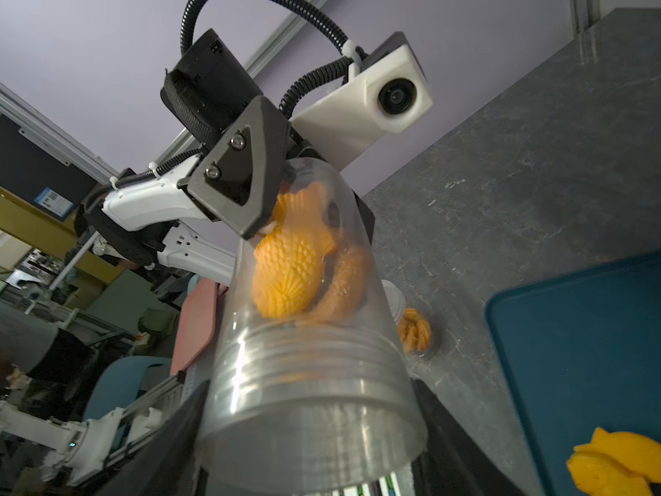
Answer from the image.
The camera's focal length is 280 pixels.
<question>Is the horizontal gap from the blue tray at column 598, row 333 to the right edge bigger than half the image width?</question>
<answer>No</answer>
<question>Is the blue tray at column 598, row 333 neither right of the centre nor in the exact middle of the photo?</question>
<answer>No</answer>
